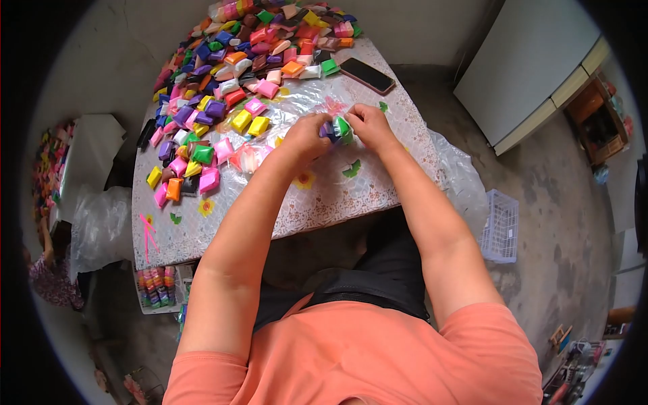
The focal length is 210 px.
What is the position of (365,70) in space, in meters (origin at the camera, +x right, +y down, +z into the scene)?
(0.133, -0.610, 0.785)

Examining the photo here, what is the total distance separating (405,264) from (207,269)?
1.362ft

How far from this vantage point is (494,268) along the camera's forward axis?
1.05 meters

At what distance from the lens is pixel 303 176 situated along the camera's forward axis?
45.1 cm

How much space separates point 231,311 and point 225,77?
64.6 centimetres

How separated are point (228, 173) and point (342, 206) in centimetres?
28.8

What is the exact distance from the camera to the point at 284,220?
431 mm

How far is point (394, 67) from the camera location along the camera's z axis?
1178 millimetres

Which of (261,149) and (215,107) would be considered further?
(215,107)

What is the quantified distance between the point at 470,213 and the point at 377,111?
1.256ft

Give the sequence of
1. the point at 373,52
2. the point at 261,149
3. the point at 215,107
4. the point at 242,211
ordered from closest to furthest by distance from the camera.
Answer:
the point at 242,211 < the point at 261,149 < the point at 215,107 < the point at 373,52

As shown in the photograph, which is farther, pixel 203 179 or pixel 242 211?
pixel 203 179

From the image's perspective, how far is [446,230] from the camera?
0.27 meters

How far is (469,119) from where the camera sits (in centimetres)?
135.5

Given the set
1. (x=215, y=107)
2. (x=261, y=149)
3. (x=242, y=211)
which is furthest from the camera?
(x=215, y=107)

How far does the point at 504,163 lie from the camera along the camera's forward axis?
131.1 centimetres

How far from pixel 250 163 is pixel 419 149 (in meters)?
0.39

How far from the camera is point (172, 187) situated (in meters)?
0.42

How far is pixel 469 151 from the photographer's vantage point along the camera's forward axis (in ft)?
4.18

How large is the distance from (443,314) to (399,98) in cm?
53.6

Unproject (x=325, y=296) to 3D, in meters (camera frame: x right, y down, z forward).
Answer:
(-0.020, 0.177, 0.383)

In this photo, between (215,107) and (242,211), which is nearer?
(242,211)

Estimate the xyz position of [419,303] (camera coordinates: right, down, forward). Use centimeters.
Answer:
(17.1, 20.0, 37.2)
